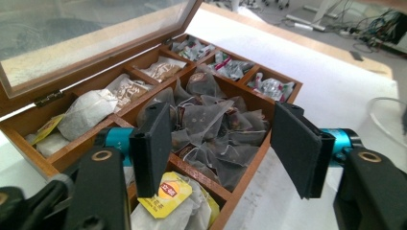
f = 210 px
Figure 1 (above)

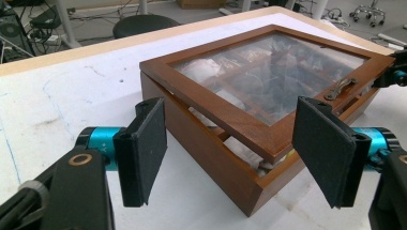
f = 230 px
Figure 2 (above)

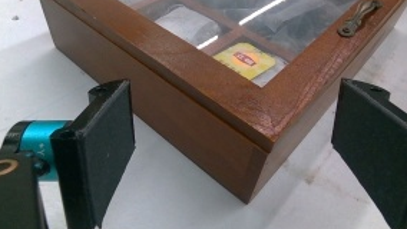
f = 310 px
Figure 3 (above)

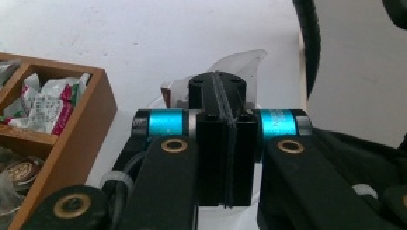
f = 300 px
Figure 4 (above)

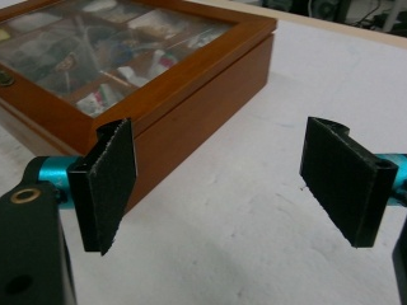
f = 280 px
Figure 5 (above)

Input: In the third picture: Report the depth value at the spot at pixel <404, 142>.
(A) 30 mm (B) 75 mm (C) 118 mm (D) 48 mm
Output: (B) 75 mm
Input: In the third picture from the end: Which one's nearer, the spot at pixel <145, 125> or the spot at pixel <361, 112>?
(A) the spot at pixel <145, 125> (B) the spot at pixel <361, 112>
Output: (B) the spot at pixel <361, 112>
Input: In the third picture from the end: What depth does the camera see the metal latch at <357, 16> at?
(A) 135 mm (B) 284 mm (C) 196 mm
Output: (C) 196 mm
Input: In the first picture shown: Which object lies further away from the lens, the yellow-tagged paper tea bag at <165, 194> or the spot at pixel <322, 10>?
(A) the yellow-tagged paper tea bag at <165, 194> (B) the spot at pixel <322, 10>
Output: (B) the spot at pixel <322, 10>
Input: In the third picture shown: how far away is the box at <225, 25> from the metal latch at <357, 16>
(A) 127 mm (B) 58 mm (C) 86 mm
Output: (C) 86 mm
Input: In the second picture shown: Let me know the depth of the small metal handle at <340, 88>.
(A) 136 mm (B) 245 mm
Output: (B) 245 mm
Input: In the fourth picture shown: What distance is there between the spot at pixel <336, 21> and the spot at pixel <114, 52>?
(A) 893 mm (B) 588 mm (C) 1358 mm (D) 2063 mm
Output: (C) 1358 mm
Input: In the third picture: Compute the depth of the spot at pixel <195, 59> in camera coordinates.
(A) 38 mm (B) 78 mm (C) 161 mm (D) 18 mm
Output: (C) 161 mm
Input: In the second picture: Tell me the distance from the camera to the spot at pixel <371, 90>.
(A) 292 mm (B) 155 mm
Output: (A) 292 mm
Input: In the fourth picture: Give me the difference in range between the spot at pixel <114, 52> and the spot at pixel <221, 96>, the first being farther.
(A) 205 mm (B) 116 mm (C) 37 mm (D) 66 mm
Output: (A) 205 mm
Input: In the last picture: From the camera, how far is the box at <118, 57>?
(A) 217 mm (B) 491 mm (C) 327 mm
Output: (A) 217 mm
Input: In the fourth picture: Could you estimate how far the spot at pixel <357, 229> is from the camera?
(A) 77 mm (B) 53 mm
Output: (B) 53 mm
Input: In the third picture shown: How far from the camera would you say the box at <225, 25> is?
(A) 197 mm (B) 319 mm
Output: (A) 197 mm
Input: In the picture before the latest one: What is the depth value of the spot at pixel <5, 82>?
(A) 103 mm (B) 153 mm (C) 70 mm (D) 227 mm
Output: (D) 227 mm
